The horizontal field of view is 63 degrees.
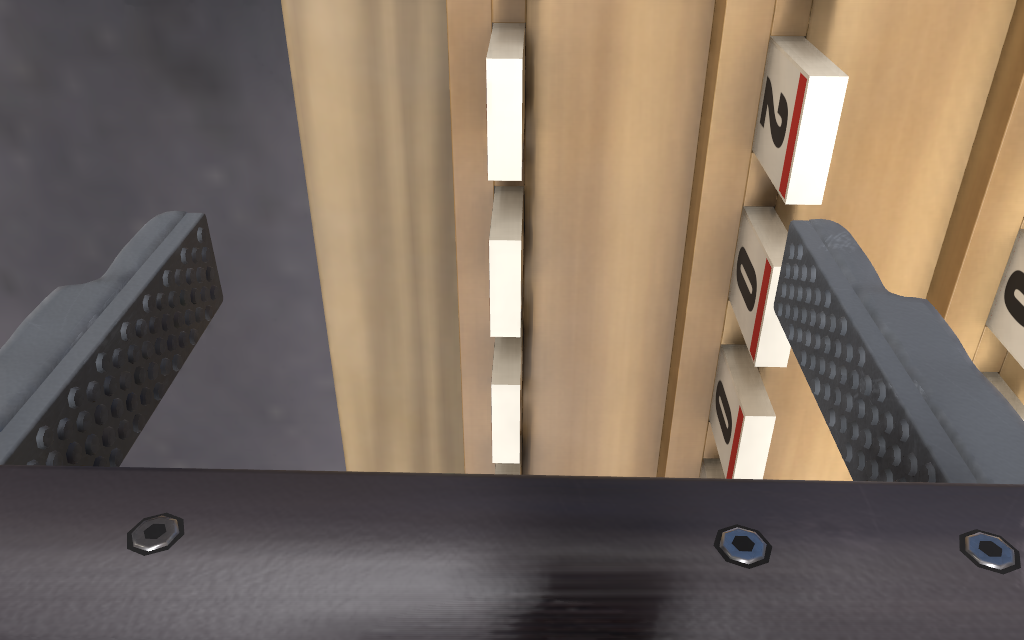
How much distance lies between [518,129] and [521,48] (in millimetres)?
23

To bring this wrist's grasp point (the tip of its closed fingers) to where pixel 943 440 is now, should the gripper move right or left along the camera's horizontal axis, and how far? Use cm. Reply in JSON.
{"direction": "right", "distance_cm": 5.6}

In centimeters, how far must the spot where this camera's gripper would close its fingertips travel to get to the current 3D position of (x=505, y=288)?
10.5

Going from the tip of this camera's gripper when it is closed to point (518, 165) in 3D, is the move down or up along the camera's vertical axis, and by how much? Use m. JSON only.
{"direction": "up", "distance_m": 0.034}

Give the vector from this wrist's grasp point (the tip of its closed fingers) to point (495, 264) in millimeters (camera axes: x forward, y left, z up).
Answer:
(101, 2, 6)

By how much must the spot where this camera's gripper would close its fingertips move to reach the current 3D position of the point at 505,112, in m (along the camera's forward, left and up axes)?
(0.075, -0.001, 0.048)

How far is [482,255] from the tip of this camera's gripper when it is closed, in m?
0.147

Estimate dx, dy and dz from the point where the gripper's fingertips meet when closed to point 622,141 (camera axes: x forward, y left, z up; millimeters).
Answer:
(122, -41, 50)

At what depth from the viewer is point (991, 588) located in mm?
67

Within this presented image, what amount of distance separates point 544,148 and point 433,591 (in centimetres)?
23.6

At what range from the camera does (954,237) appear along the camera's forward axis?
0.278 metres

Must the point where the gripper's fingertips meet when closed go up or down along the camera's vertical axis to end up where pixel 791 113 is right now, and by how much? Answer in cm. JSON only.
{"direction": "up", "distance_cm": 4.6}

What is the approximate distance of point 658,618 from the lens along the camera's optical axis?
0.211 feet

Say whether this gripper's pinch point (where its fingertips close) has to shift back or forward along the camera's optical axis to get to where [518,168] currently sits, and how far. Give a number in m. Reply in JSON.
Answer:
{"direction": "forward", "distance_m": 0.084}

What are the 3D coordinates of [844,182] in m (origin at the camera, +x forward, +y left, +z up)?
(0.275, -0.110, 0.046)

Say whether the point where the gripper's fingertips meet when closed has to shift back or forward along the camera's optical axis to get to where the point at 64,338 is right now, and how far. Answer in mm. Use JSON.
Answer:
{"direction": "back", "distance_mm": 43}

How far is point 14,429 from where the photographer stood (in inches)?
4.09

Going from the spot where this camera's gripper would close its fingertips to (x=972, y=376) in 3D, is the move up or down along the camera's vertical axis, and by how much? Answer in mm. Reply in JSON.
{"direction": "down", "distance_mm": 19}

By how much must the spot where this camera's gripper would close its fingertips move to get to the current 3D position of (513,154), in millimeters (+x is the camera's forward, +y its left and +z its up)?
(81, -4, 37)
